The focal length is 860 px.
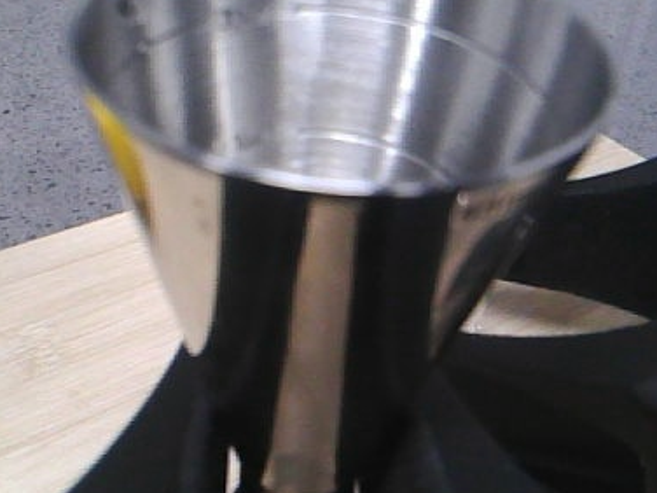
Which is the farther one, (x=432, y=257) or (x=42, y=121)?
(x=42, y=121)

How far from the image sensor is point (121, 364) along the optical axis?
248 mm

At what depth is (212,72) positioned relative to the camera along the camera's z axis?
0.094m

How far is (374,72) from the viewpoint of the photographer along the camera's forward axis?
0.319 ft

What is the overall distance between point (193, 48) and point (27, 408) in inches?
6.62

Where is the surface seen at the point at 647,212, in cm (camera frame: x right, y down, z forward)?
(8.2, -0.9, 22.7)

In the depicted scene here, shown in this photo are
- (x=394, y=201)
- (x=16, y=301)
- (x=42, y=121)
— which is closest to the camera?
(x=394, y=201)

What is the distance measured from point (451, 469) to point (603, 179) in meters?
0.171

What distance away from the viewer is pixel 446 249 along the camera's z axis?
6.2 centimetres

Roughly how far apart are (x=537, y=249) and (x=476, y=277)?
0.186m

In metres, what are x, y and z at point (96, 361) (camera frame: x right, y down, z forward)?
(-0.066, 0.032, 0.248)

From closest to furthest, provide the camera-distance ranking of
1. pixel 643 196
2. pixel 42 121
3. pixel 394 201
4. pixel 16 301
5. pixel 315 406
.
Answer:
pixel 394 201
pixel 315 406
pixel 643 196
pixel 16 301
pixel 42 121

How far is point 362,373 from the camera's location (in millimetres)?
74

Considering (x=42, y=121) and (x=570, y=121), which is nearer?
(x=570, y=121)

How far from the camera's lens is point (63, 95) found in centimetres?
39.6

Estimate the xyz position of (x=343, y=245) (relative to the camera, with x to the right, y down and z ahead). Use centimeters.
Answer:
(0.1, 0.0, 6.0)

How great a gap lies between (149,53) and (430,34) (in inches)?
1.22

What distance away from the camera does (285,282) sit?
6.5cm

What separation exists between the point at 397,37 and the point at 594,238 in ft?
0.518

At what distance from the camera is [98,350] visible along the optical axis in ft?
0.824

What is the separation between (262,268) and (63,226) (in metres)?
0.272

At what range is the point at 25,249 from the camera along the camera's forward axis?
0.923 ft

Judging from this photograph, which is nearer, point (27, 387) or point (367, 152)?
point (367, 152)
